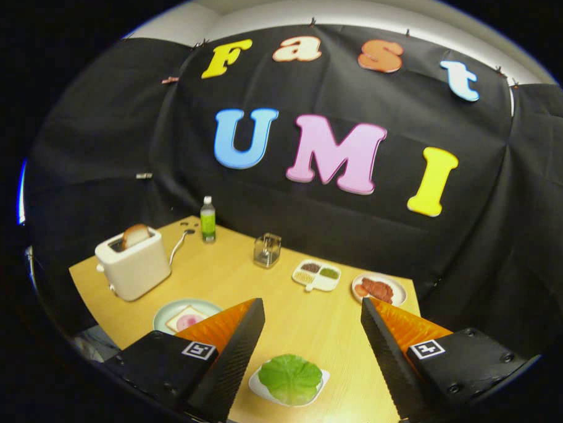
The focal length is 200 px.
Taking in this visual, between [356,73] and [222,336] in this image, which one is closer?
[222,336]

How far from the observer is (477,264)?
528mm

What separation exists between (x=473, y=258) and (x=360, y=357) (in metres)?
0.70

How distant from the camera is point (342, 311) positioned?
0.48 meters

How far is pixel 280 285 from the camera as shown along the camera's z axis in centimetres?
61.0

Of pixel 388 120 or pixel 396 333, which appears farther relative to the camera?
pixel 388 120

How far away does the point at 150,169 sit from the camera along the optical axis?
1.03m

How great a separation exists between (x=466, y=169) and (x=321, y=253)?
74.1 cm

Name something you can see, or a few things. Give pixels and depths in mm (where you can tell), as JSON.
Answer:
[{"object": "green bottle", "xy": [208, 219], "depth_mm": 788}, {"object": "wooden table", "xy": [299, 319], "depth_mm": 461}, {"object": "pale plate", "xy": [163, 315], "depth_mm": 376}, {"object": "clear glass jar", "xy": [267, 250]}, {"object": "small white tray", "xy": [255, 386]}, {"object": "white toaster", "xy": [134, 264]}]

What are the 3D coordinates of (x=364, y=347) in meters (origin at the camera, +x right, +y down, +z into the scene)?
(0.179, 0.373, 0.345)

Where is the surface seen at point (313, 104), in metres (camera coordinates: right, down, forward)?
(0.104, -0.483, 0.684)

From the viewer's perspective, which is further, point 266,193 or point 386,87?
point 266,193

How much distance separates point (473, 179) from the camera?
1.686 ft

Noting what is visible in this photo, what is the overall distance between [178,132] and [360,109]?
0.96m

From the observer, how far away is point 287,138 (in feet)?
2.50

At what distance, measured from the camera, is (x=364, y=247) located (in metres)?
0.77

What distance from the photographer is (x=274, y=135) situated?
780 mm

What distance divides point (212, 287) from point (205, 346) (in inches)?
22.08
